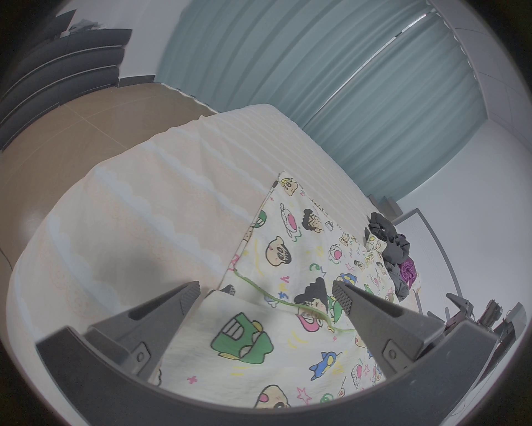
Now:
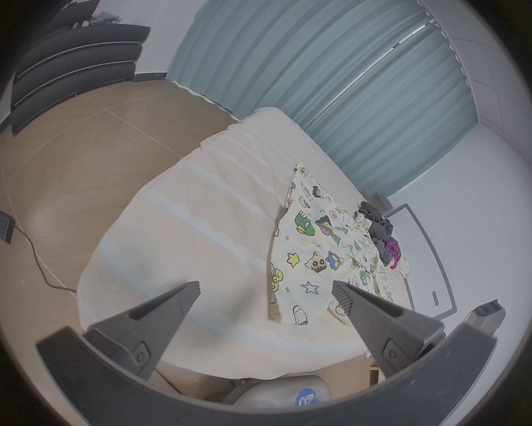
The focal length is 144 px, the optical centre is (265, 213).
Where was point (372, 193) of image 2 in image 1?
[380, 197]
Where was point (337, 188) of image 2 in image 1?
[342, 200]
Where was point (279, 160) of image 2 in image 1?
[243, 170]
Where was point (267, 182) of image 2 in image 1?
[189, 226]
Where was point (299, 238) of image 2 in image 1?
[229, 372]
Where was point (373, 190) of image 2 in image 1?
[380, 194]
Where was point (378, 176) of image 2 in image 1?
[386, 179]
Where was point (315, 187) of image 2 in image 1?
[307, 210]
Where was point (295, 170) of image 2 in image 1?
[274, 183]
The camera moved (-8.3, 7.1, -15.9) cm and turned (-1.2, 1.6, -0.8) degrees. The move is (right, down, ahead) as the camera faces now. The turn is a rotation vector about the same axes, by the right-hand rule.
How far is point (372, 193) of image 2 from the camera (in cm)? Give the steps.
In image 1: (380, 197)
Lens distortion: too large to triangulate
Estimated depth ≈ 186.3 cm
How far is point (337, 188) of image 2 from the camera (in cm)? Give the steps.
In image 1: (342, 200)
Lens distortion: too large to triangulate
Estimated depth ≈ 71.9 cm
